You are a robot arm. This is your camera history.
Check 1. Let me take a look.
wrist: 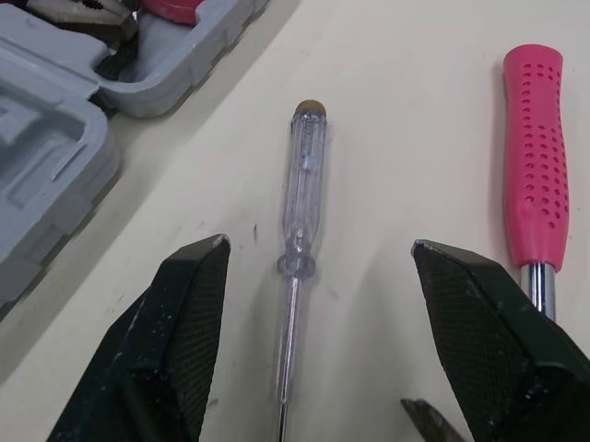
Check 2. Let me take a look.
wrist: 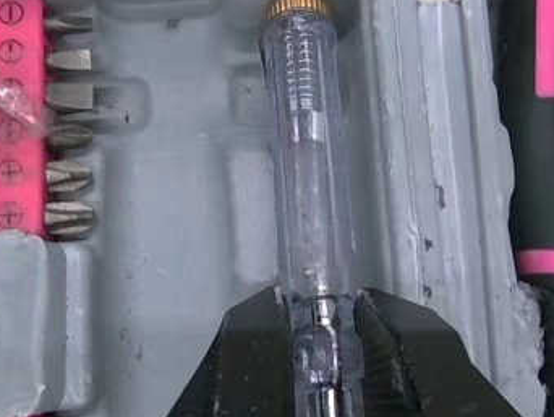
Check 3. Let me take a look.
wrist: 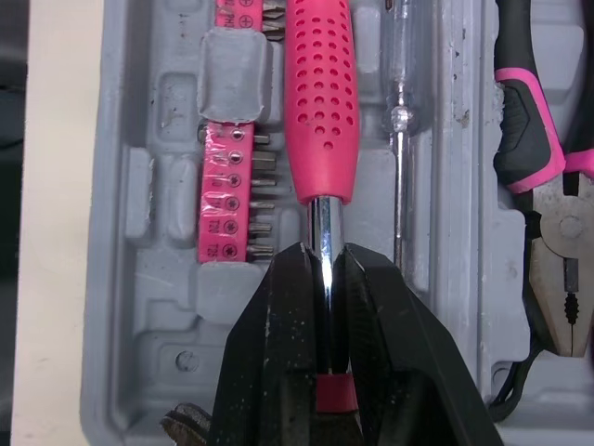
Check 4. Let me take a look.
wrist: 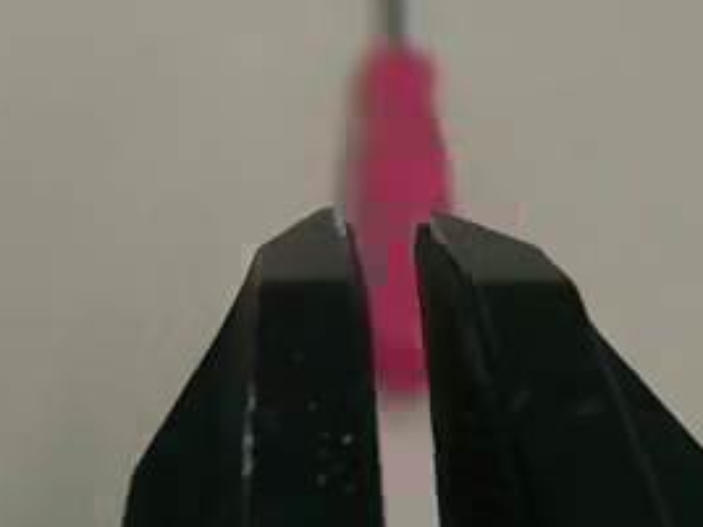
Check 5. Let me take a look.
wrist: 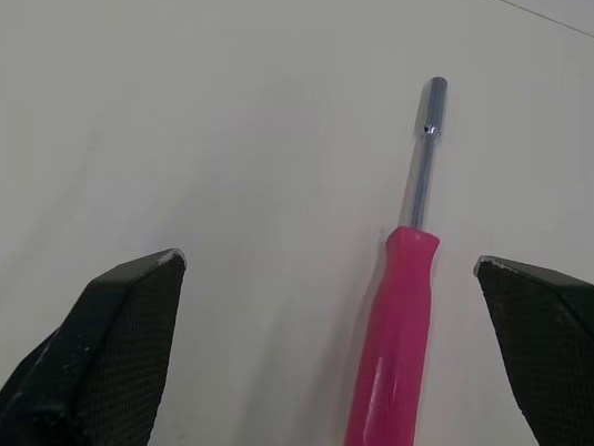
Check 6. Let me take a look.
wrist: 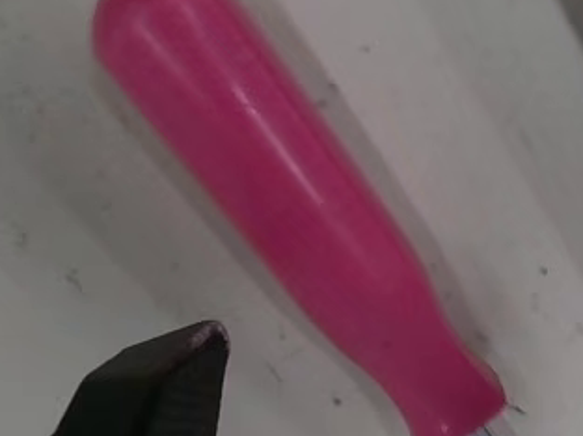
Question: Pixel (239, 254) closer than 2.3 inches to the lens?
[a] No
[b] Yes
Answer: a

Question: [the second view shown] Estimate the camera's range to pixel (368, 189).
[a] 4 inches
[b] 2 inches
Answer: a

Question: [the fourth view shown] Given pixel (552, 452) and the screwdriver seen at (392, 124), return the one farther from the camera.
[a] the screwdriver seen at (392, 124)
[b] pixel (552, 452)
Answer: a

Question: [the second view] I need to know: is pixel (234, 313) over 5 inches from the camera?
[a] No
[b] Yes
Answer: a

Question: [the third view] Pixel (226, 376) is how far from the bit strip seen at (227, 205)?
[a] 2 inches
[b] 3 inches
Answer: b

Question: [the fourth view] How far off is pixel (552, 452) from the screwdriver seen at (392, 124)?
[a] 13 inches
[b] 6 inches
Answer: b

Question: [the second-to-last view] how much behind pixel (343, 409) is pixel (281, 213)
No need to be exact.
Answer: 1 inch.

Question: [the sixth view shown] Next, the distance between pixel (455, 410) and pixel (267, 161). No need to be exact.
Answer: 2 inches.

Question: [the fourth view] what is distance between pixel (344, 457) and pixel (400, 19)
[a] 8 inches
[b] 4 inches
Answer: a

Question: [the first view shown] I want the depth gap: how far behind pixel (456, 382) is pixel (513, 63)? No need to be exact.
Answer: 3 inches.

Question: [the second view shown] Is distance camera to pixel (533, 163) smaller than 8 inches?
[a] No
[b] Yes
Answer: b

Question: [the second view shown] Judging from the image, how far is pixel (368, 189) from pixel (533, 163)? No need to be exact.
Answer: 1 inch.

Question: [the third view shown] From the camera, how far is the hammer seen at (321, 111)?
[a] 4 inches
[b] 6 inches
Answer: a

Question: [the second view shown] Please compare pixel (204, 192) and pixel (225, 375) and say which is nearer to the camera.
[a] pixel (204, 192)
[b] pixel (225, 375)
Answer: b

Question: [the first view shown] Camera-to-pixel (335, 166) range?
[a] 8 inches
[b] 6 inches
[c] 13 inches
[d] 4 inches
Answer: b

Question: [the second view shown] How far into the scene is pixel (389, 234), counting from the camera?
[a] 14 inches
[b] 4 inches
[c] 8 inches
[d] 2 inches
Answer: b

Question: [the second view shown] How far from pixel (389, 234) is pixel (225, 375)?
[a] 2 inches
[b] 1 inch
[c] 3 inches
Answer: a

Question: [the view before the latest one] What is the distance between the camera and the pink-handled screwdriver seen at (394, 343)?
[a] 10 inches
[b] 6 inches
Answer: b

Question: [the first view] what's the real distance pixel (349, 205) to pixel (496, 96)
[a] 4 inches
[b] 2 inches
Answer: a

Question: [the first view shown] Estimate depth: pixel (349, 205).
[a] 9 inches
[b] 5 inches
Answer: b

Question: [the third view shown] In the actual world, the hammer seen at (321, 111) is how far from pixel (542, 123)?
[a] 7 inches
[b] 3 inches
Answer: b

